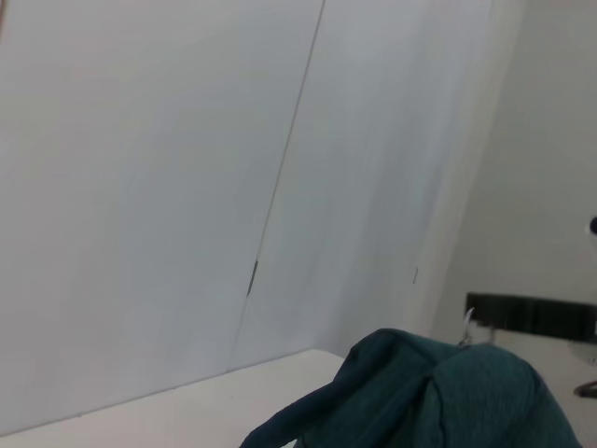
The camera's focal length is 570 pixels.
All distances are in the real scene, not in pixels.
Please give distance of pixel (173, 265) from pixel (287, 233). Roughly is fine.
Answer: Somewhere around 21 cm.
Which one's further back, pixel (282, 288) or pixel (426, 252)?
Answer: Pixel (426, 252) is deeper.
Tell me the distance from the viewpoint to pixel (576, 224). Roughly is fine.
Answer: Roughly 146 cm from the viewpoint.
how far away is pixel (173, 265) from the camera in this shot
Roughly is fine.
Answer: Pixel (173, 265) sits about 56 cm away.
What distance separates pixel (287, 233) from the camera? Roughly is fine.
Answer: Somewhere near 74 cm.
